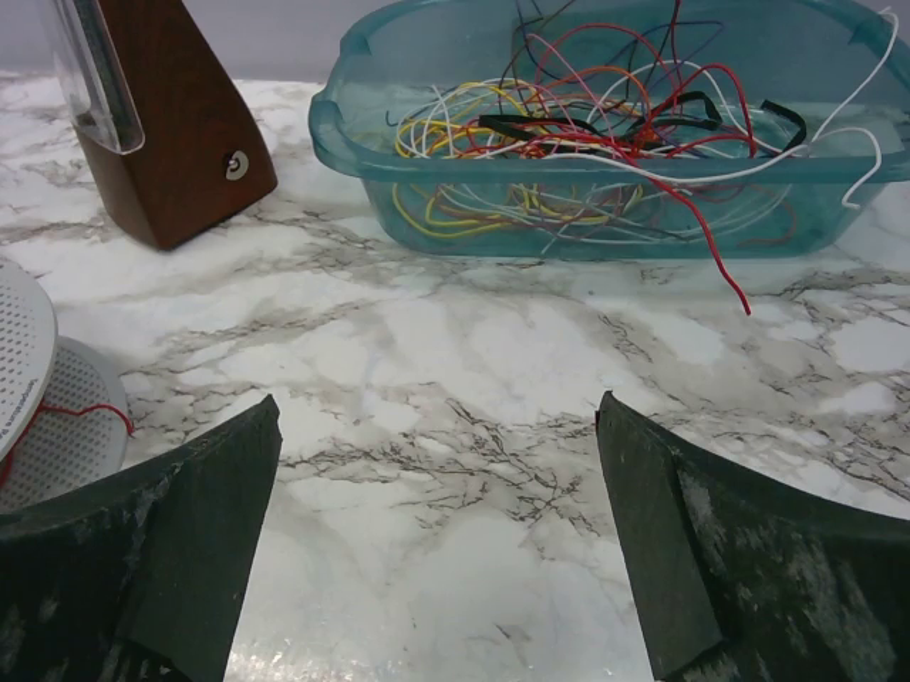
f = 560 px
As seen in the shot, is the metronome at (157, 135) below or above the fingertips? above
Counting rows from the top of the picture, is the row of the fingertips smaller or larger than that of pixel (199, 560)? smaller
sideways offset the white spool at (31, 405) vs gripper 6.5 inches left
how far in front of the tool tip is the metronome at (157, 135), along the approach 9.4 inches
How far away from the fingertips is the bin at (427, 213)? 8.2 inches
